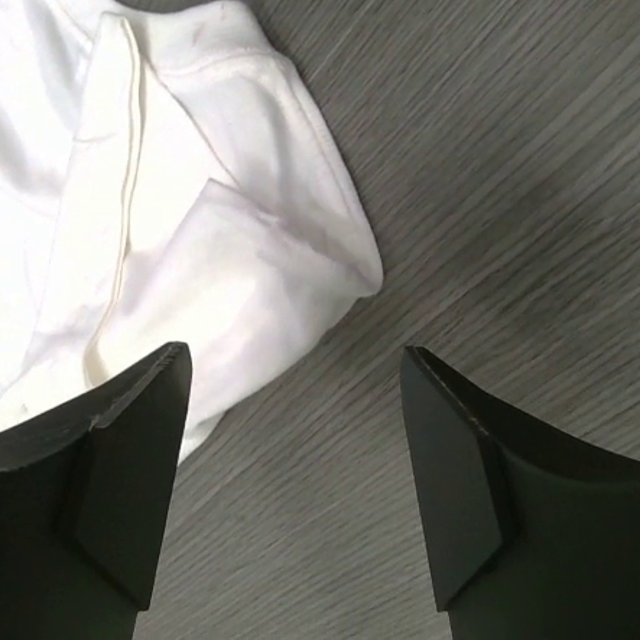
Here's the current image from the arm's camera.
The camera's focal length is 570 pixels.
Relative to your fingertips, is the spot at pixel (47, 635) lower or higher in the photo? The spot at pixel (47, 635) is lower in the photo.
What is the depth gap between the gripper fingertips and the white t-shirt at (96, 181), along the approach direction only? 4.8 in more.
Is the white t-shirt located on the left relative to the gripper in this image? yes
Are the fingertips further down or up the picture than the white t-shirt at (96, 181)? The fingertips are further down in the picture.
